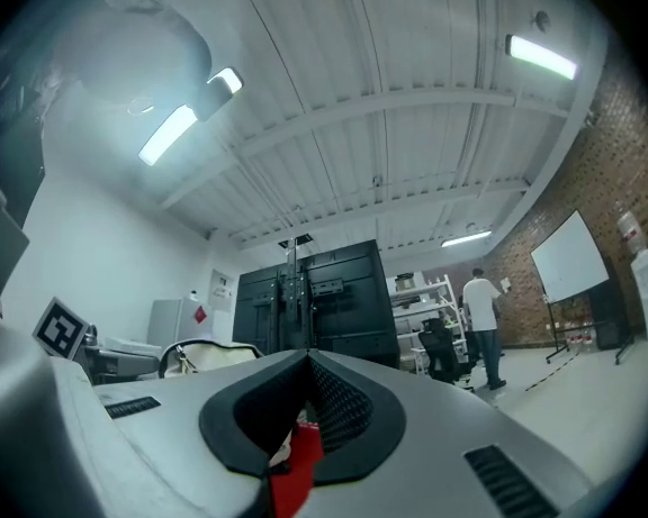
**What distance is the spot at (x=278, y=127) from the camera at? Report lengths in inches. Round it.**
About 56 in.

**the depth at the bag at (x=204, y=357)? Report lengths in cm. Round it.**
About 37 cm.

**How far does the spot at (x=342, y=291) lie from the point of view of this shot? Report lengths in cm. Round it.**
About 95 cm.

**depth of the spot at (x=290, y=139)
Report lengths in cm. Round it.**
About 162 cm.

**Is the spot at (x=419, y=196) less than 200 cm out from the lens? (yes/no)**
No.

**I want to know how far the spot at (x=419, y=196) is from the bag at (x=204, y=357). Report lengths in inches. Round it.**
About 124 in.

